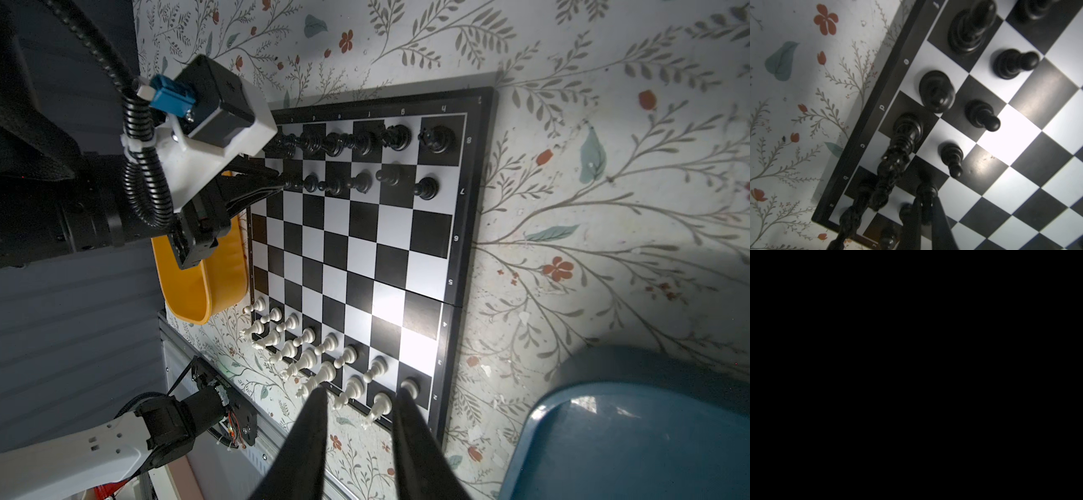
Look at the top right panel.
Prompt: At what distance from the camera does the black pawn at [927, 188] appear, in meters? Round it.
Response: 0.10 m.

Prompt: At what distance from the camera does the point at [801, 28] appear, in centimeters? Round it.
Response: 10 cm.

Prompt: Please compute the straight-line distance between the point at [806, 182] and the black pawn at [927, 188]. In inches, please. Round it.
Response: 5 in.

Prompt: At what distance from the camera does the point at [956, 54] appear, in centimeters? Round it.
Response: 8 cm.

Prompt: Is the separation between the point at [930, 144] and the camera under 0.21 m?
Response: Yep.

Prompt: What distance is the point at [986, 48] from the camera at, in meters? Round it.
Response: 0.08 m.

